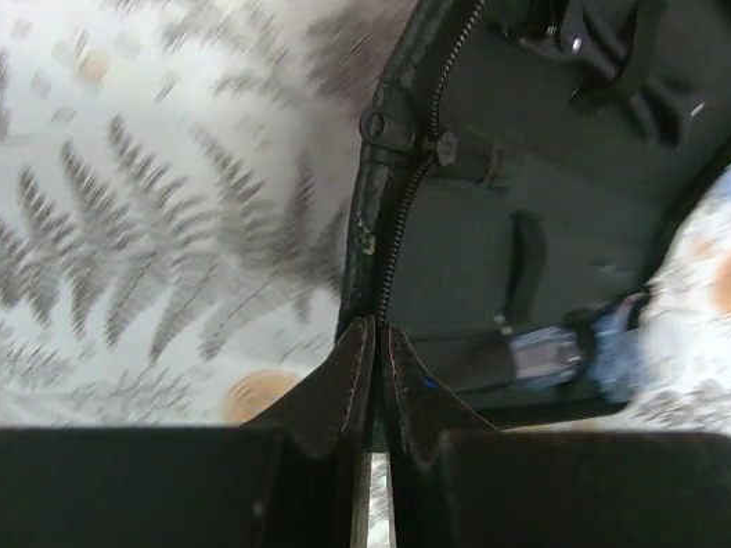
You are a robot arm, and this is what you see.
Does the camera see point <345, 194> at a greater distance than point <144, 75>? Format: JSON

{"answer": true}

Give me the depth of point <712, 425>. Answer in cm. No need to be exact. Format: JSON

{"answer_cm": 35}

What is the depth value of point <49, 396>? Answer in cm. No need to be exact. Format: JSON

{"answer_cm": 23}

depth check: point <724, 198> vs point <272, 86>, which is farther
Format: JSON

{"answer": "point <724, 198>"}

